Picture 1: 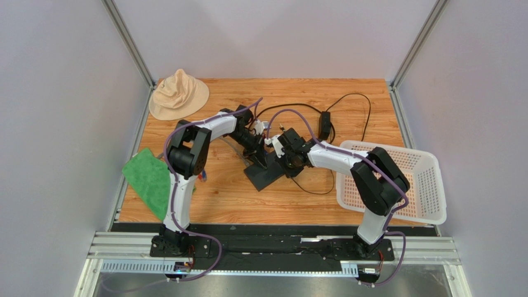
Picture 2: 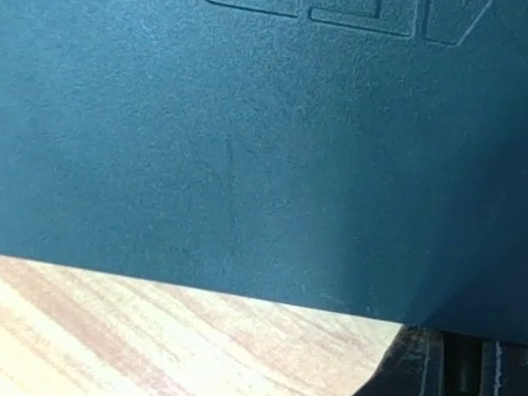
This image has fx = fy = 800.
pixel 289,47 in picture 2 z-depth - 0.11 meters.
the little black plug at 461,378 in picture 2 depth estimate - 0.12 meters.
